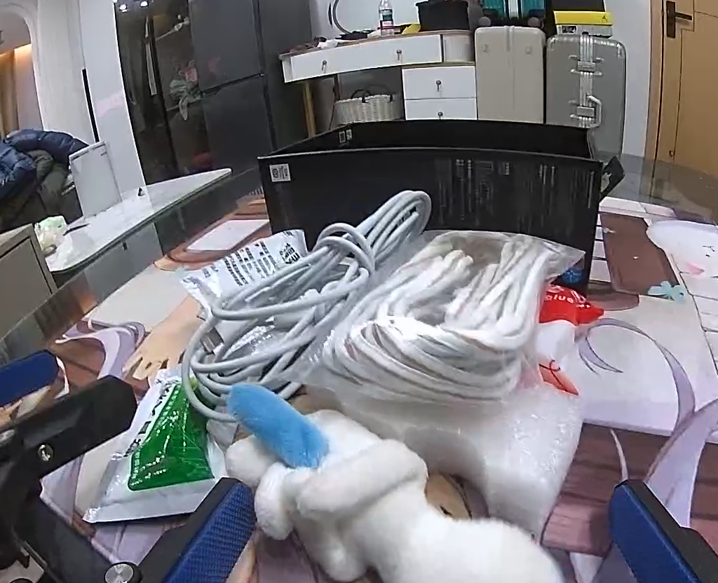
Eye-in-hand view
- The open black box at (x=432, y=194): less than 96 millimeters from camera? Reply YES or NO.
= NO
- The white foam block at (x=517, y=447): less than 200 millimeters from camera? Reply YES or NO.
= YES
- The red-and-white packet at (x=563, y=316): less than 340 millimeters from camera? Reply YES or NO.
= YES
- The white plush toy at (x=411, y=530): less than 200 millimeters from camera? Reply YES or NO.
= YES
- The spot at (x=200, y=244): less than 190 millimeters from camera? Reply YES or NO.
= NO
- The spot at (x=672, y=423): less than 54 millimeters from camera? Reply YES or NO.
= NO
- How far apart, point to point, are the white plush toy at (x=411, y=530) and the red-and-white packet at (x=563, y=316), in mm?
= 103
